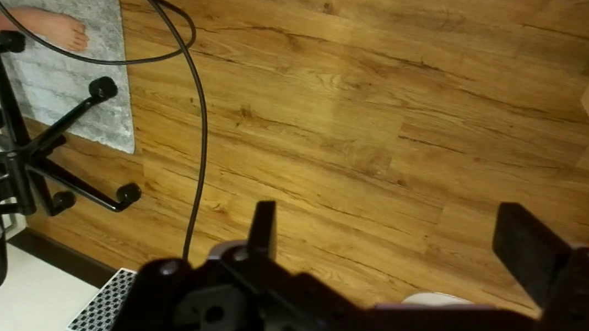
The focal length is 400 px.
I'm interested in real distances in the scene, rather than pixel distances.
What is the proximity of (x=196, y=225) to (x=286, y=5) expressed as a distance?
0.80 metres

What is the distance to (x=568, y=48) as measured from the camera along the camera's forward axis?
0.72 meters

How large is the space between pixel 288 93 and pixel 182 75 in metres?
0.33

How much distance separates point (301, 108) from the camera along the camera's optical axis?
3.325ft

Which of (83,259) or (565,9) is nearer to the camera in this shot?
(565,9)

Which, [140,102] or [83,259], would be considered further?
[83,259]

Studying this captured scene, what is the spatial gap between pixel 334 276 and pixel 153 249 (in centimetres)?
73.7

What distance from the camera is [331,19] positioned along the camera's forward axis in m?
0.88

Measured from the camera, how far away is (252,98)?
3.490 ft

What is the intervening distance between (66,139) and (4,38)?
36.6 centimetres

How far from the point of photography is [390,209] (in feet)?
3.41

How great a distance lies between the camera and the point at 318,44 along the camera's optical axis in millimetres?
920

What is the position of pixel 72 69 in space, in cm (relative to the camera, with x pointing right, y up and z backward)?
(-69.1, 30.1, -129.8)

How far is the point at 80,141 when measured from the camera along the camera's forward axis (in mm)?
1449

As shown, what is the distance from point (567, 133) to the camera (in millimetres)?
783

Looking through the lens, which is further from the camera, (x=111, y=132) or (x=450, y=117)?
(x=111, y=132)

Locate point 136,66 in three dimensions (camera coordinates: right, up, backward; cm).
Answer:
(-45.1, 28.4, -118.1)
